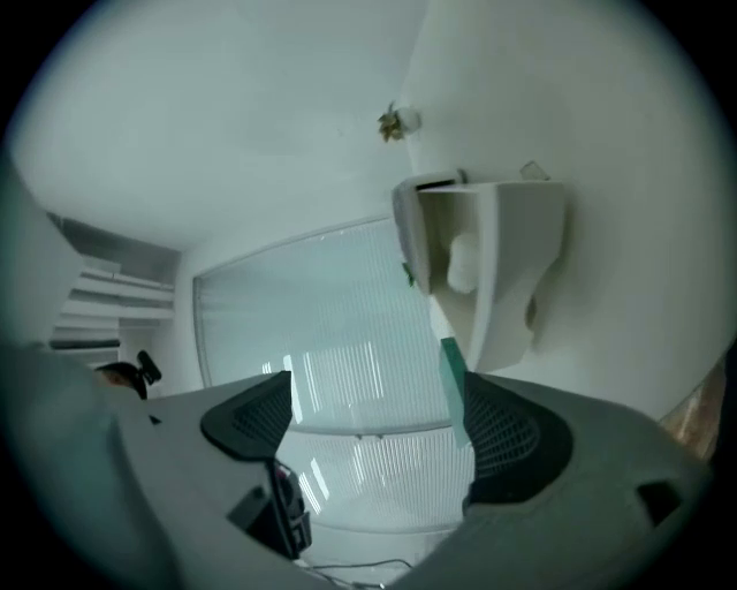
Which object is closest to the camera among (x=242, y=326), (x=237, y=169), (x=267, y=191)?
(x=237, y=169)

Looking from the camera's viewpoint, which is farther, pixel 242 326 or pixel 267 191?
pixel 242 326

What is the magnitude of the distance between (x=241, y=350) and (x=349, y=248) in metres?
0.906

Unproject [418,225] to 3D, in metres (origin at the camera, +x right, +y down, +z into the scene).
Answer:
(0.072, -0.102, 0.246)

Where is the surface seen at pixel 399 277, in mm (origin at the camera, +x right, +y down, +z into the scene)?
(128, -73, 773)

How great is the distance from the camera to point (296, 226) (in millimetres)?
828

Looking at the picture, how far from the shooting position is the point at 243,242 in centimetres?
87.9

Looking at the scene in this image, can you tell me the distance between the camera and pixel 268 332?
869 mm

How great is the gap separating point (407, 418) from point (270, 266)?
106.9 centimetres

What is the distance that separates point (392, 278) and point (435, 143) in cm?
56.6

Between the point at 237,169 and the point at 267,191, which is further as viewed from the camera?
the point at 267,191

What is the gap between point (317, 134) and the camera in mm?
469

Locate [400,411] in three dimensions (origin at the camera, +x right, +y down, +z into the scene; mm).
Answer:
(144, 581, 748)

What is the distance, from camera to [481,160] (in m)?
0.152

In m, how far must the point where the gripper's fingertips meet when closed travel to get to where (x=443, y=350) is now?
0.385

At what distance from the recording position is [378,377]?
0.775 m

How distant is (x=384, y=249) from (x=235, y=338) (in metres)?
1.035

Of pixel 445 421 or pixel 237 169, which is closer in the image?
pixel 237 169

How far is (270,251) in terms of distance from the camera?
87.6 centimetres

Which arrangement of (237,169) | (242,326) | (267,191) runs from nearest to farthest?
(237,169) → (267,191) → (242,326)

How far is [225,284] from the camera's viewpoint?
3.054 feet

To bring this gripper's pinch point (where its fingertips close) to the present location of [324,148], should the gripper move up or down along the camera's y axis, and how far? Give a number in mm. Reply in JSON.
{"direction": "up", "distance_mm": 606}

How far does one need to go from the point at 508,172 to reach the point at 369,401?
3.057ft

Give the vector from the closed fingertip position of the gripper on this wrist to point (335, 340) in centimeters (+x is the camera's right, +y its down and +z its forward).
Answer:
(-16.1, 17.4, 70.4)

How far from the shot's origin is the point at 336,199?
79.8 cm

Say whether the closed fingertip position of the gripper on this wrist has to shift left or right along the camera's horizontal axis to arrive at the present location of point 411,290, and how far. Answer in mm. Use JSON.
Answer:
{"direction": "right", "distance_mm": 191}

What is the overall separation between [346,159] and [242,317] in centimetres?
101.0
